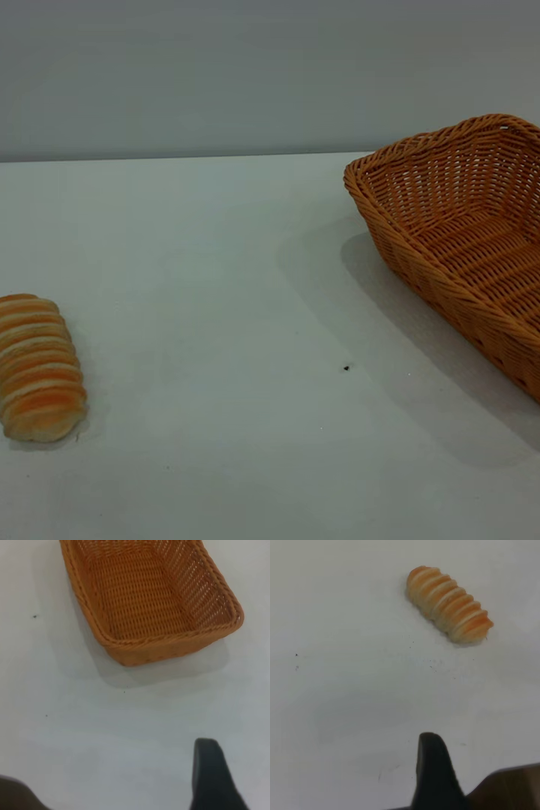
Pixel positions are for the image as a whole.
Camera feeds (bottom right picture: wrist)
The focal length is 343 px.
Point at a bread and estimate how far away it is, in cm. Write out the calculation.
Location: (449, 605)
Opposite edges: (410, 572), (483, 638)
Size in pixels = √((483 - 410)² + (638 - 572)²) = 98 px
True size ≈ 14.6 cm
Depth = focal length · true size / size in pixels = 343 · 14.6 / 98 = 51.1 cm
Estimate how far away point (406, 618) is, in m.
0.517
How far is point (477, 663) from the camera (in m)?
0.475
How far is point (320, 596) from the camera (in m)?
0.545
